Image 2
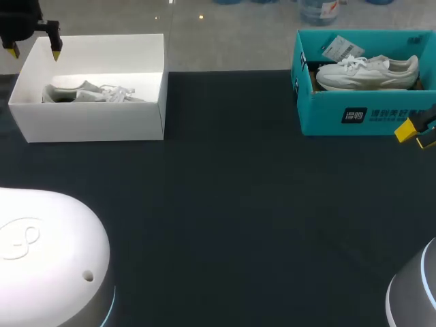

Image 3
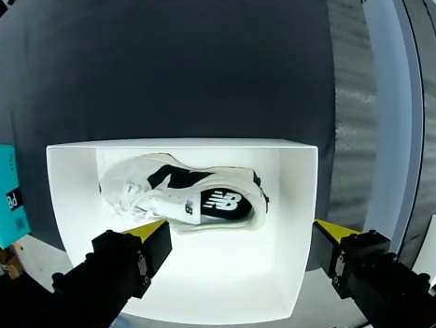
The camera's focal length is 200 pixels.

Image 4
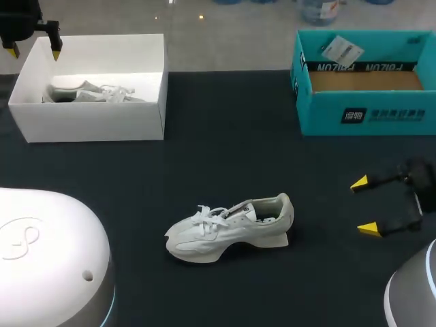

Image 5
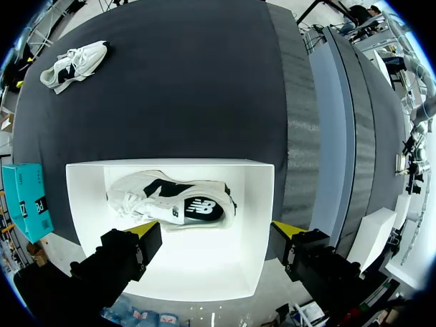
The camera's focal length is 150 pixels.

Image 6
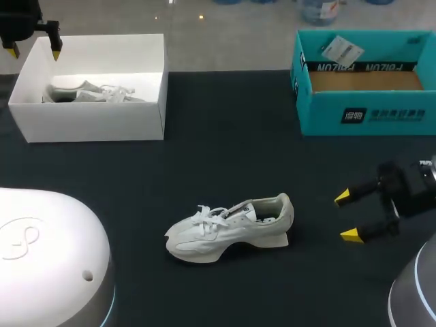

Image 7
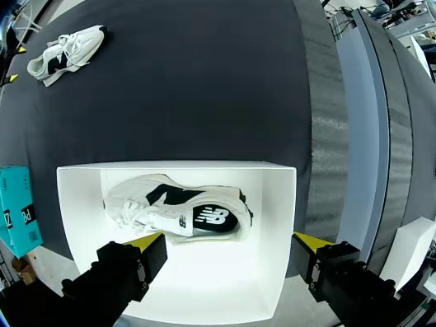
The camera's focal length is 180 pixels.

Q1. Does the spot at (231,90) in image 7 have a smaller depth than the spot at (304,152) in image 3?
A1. no

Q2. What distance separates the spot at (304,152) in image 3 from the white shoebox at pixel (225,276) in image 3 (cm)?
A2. approx. 32.3 cm

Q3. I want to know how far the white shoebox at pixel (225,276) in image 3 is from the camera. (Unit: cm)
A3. approx. 39.1 cm

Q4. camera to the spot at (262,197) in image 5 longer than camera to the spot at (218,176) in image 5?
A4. no

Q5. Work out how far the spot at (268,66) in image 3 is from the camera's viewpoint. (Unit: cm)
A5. approx. 32.0 cm

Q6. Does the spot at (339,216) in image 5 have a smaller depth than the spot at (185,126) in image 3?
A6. no

